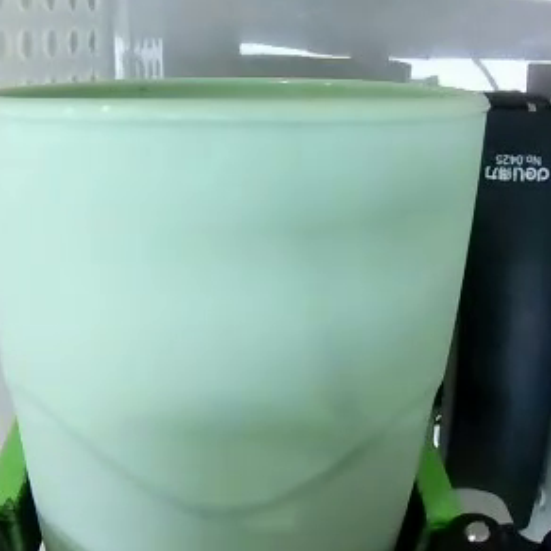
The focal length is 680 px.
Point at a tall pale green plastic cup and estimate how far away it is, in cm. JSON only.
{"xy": [225, 259], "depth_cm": 7.1}
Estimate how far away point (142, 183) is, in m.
0.070
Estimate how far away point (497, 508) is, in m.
0.103
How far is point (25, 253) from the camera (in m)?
0.079
